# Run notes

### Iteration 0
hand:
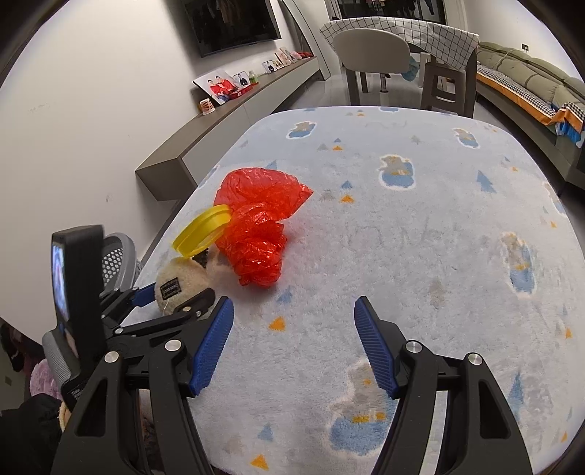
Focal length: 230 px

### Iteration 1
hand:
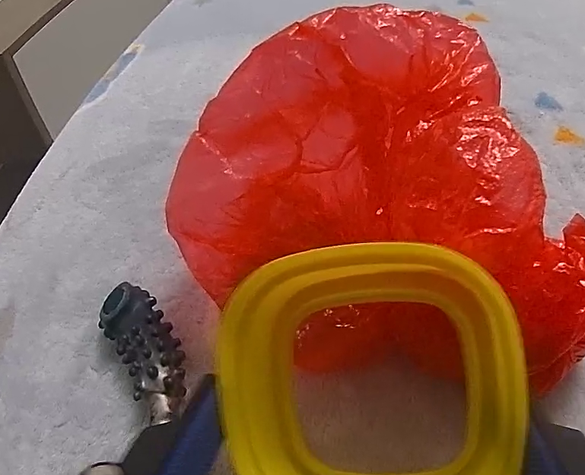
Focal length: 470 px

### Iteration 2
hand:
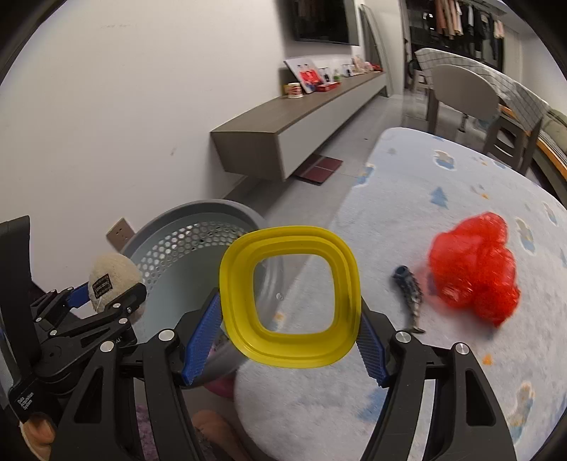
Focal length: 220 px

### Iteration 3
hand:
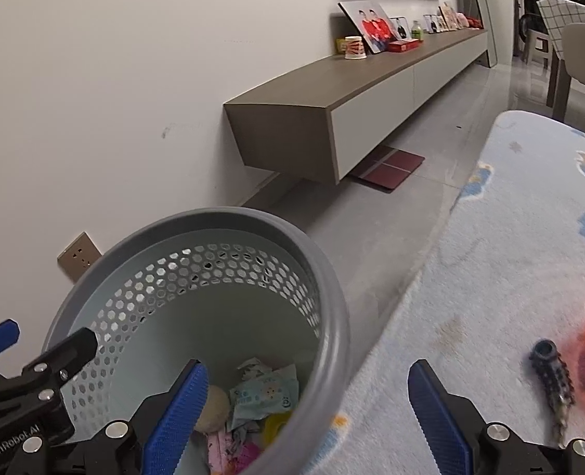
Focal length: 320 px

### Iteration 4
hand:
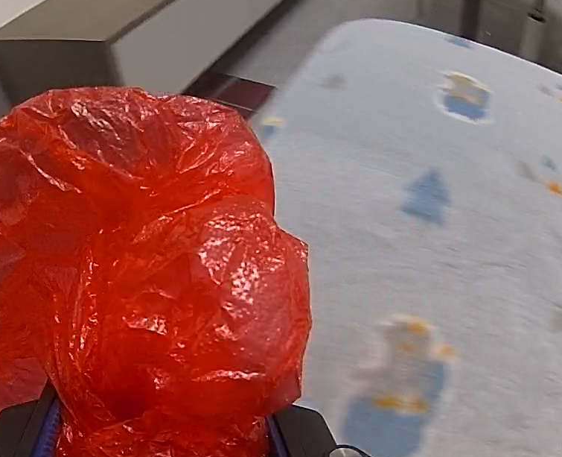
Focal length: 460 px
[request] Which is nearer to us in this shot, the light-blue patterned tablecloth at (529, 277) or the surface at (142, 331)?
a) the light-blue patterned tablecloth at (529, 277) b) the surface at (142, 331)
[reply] b
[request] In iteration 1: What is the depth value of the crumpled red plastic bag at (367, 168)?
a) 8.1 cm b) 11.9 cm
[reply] b
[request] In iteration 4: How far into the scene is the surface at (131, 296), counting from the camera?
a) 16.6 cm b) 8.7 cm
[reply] b
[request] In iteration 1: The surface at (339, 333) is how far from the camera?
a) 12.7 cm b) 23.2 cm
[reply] a
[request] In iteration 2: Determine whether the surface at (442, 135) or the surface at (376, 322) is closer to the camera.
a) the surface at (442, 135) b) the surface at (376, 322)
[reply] b
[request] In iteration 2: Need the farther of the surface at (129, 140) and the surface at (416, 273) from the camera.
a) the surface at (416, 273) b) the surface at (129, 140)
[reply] b
